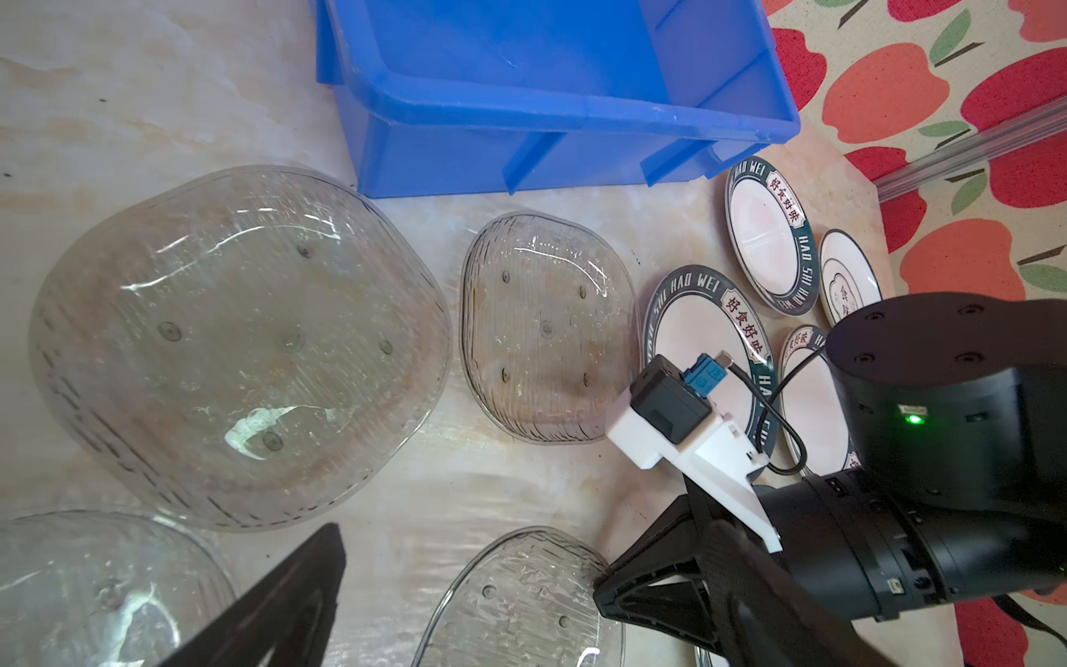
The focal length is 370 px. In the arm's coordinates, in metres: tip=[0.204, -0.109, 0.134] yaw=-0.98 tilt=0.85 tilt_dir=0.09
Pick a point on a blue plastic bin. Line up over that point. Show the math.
Blue plastic bin: pixel (490, 95)
Spot straight below the gripper: (410, 484)
Gap right in the image ≈ 0.001 m
Gap up in the image ≈ 0.152 m
Image right, in the arm's axes = (cos(yaw), sin(yaw)) = (cos(-0.98), sin(-0.98)) = (0.557, -0.830)
Image up, in the arm's axes = (-sin(yaw), cos(yaw)) = (0.830, 0.557)
Move = gap right × image right + gap up × image up = 0.001 × (0.557, -0.830) + 0.152 × (0.830, 0.557) = (0.127, 0.084) m
Target = tip + move = (0.204, -0.109) + (0.127, 0.084) = (0.331, -0.025) m
Distance to move = √(0.127² + 0.084²) = 0.152 m
Lined up to begin with (within 0.02 m)? 0.152 ≥ 0.02, so no
